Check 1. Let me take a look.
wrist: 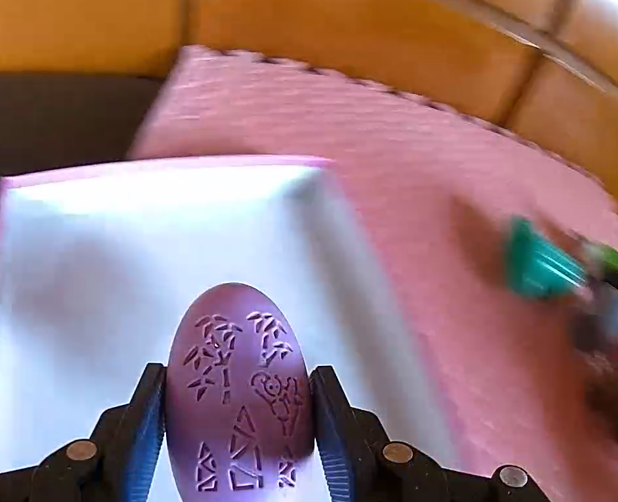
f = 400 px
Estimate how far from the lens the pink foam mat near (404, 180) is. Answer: 30.6 centimetres
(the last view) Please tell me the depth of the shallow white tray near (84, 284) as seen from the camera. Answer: 17.2 centimetres
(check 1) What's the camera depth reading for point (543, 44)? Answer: 35.5 centimetres
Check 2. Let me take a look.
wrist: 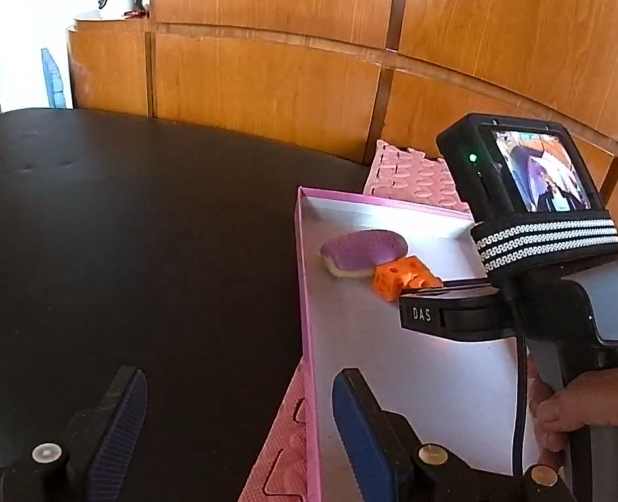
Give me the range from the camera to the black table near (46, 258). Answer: 31.1 centimetres
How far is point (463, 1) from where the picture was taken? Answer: 42.0 centimetres
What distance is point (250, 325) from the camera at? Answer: 28.6 centimetres
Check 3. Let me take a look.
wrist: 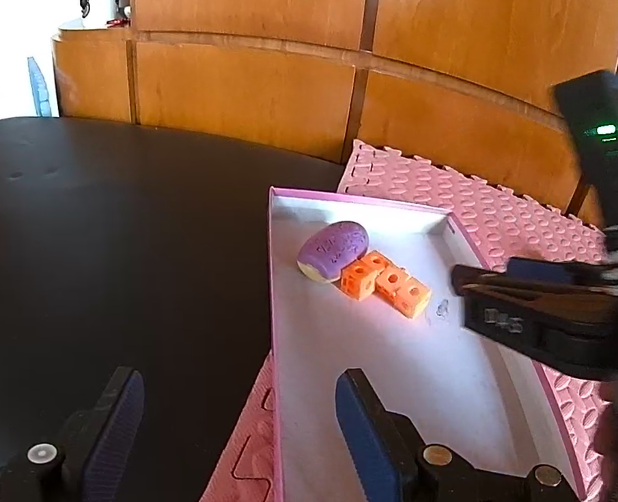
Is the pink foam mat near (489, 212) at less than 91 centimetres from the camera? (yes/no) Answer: Yes
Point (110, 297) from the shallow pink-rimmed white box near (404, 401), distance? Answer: 23.9 centimetres
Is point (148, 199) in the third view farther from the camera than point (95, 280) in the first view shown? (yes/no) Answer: Yes
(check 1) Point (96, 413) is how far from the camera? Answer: 13.9 centimetres
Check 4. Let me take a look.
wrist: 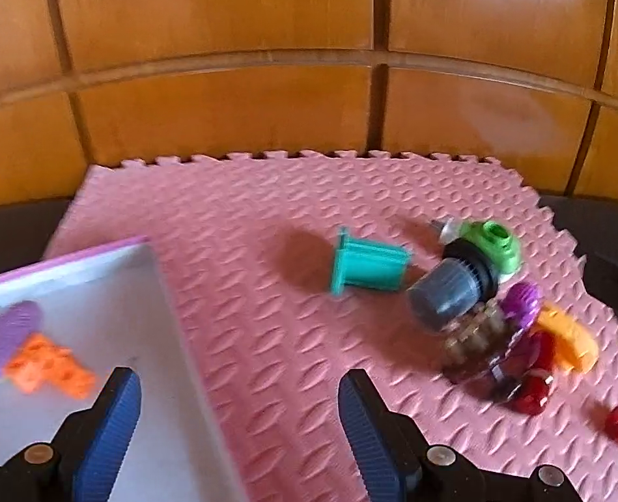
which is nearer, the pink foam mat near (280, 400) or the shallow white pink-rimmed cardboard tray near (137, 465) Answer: The shallow white pink-rimmed cardboard tray
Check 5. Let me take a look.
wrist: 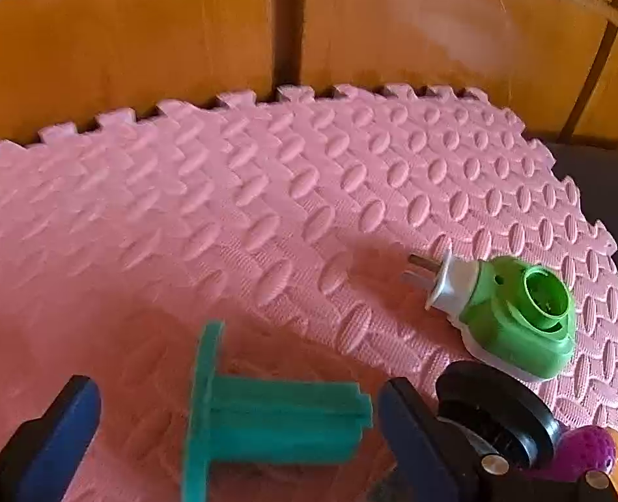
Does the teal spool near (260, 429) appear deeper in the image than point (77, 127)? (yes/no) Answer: No
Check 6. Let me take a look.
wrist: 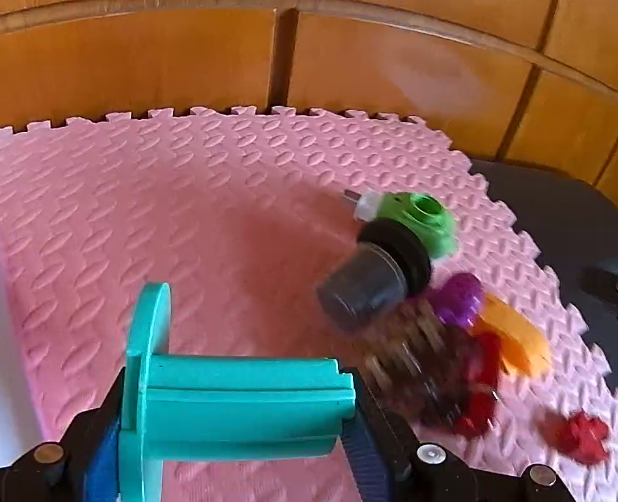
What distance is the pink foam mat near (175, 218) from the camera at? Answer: 28.2 centimetres
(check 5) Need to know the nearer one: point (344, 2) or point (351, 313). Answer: Point (351, 313)
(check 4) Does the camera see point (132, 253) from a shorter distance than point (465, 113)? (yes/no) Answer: Yes
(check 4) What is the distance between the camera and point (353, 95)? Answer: 46.8 centimetres
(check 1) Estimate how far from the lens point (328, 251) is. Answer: 22.9 centimetres
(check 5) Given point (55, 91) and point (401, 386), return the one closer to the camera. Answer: Point (401, 386)
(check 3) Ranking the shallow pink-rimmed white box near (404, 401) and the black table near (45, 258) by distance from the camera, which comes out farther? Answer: The black table
